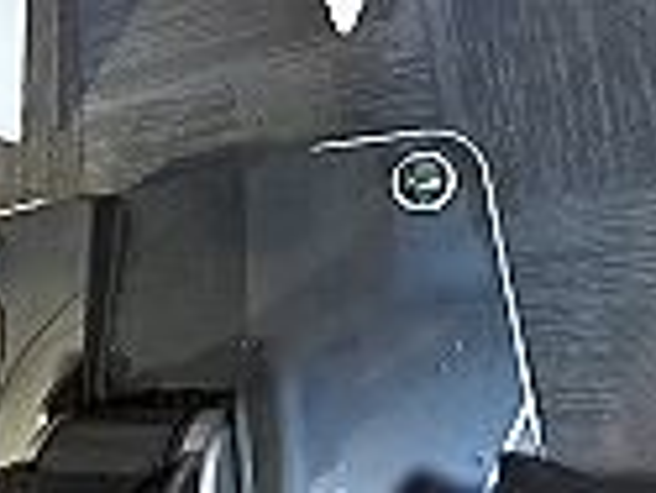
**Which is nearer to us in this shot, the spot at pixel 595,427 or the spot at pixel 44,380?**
the spot at pixel 44,380

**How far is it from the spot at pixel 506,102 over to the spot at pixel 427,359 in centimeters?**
45 cm

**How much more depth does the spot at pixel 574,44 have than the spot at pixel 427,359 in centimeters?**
28 cm

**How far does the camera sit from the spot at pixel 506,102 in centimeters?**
69 cm

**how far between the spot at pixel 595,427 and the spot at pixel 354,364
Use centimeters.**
42 cm

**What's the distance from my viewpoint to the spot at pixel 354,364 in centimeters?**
41 cm

